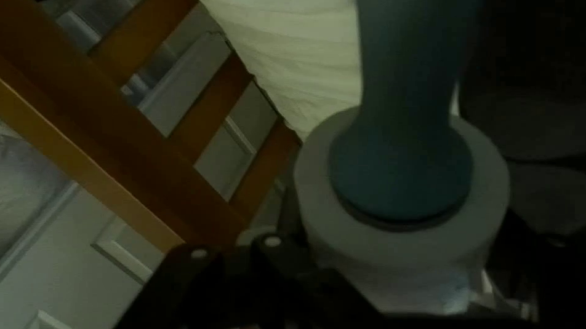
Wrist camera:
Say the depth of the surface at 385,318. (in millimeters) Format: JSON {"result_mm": 85}
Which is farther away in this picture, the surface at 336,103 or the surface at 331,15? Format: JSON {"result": "surface at 336,103"}
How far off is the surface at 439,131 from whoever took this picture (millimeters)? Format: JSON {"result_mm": 122}
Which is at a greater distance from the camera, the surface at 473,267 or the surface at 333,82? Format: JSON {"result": "surface at 333,82"}
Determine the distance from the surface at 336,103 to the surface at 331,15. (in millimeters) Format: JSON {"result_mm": 91}
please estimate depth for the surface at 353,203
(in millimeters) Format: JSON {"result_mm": 129}
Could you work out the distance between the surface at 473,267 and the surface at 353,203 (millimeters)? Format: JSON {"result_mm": 38}
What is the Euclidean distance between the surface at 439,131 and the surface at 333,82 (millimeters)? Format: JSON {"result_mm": 270}
